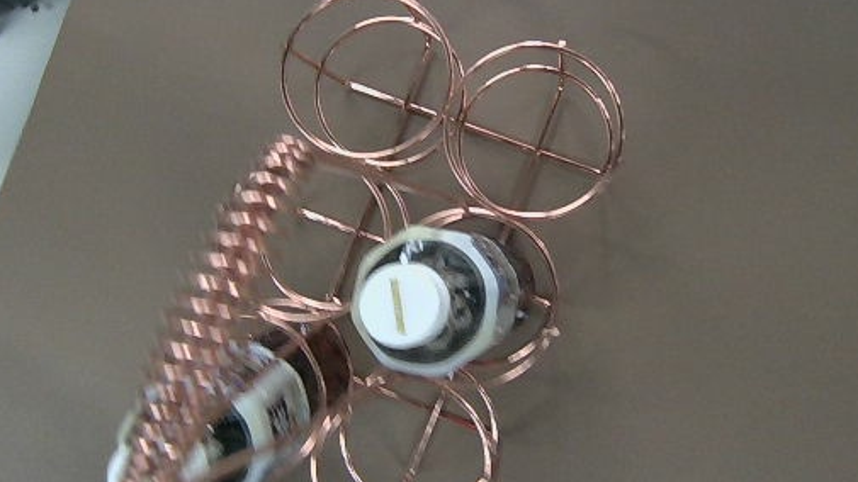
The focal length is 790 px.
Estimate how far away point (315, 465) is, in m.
0.451
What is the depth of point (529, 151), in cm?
46.5
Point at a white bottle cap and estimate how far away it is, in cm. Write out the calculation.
Position in the image: (401, 304)
Edge pixels: (355, 306), (449, 306)
Span in pixels = 449 - 355 = 94 px
Actual span: about 3.8 cm
Distance = focal length * actual span / span in pixels = 790 * 3.8 / 94 = 31.9 cm
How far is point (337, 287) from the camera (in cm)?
46.0
